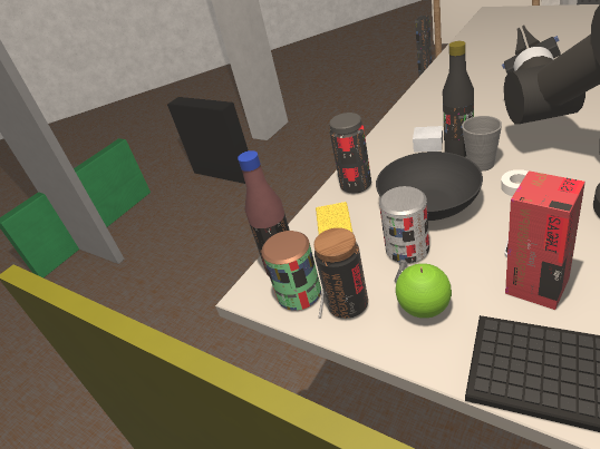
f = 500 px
Compute the depth of the bottle at <261, 203> in camera coordinates. Reply in plain English.
The bottle at <261, 203> sits about 76.6cm away.

how far between the block at <427, 138> and the bottle at <261, 203>
Reply in plain English.
roughly 46.1cm

Compute the depth of the keyboard at <572, 379> in camera coordinates. Reply in plain English.
Approximately 59.6cm.

Range to the block at <427, 138>? Reply in plain English.
The camera is 105.1cm from the block at <427, 138>.

please estimate depth for the spot at <352, 139>
Reply in plain English.
It's 92.4cm away.

Tell me if the spot at <434, 134> is nearer to the camera than 150cm.
yes

Quick one: depth of the cup at <482, 143>? Reply in plain English.
Estimated at 92.9cm.

